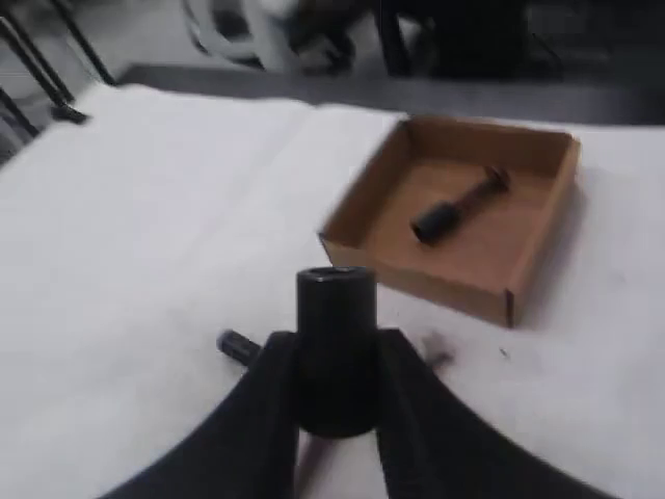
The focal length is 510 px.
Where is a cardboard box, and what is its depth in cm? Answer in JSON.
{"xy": [479, 272], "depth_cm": 38.3}
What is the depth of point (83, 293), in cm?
49.0
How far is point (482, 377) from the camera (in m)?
0.330
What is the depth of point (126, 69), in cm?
83.0
